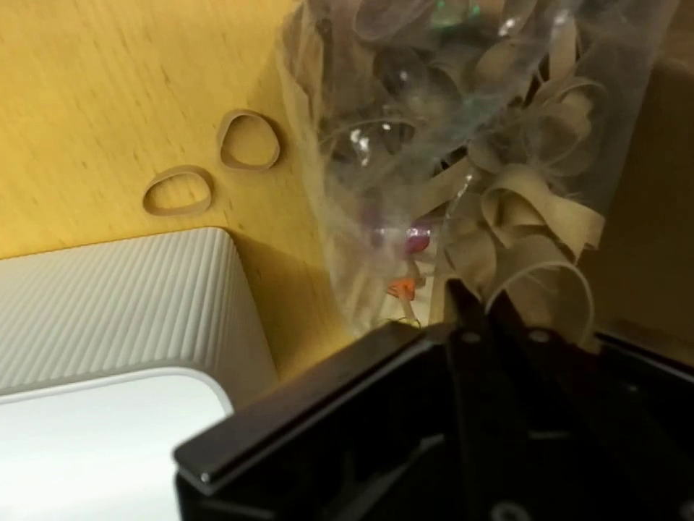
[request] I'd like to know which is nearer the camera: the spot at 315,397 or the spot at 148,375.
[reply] spot at 315,397
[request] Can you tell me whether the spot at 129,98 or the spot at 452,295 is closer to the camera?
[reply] spot at 452,295
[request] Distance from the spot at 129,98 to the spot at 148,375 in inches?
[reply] 7.1
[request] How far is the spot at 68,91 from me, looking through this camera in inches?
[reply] 13.4
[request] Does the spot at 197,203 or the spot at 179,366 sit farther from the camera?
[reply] spot at 197,203
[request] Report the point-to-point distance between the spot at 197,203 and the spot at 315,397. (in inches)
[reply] 12.1
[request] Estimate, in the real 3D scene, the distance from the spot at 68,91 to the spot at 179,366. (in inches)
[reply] 7.7
